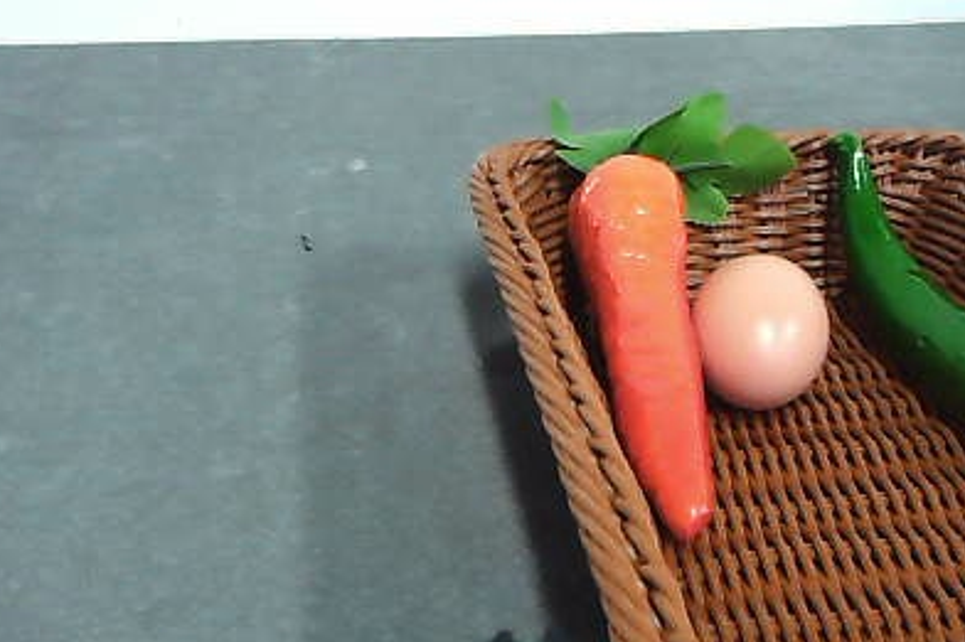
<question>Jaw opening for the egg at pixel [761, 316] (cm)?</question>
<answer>roughly 4.1 cm</answer>
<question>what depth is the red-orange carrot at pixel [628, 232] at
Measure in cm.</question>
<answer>Roughly 35.2 cm from the viewpoint.</answer>
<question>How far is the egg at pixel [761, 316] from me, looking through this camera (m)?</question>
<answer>Approximately 0.338 m.</answer>
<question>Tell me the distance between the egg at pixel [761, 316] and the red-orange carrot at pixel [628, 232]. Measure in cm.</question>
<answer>Close to 5.0 cm.</answer>
